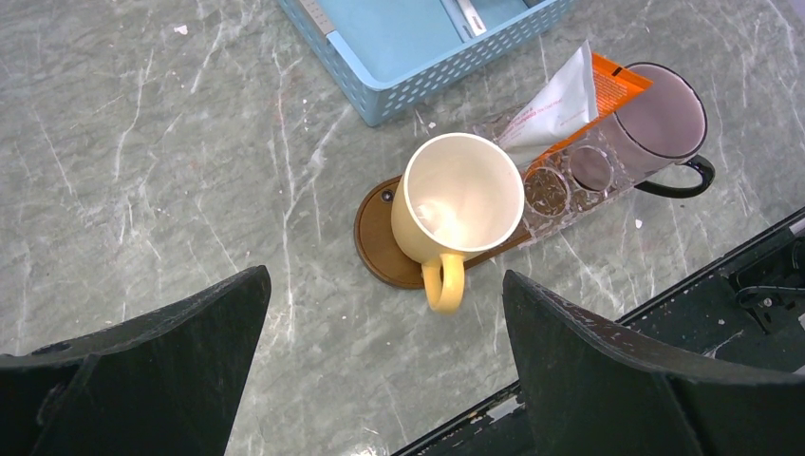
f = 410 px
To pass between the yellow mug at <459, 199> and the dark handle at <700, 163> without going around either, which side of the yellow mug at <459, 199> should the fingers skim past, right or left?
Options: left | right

right

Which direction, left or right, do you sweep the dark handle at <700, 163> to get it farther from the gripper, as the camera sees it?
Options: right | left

right

